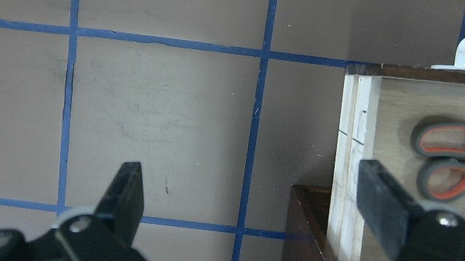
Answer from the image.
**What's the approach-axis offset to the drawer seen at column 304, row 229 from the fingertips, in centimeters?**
Approximately 19.6 cm

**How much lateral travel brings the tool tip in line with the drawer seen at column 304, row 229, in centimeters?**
Right 7.0 cm

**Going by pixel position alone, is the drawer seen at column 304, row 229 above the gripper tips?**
No

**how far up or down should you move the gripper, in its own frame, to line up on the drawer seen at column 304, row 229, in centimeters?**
Down 16.7 cm

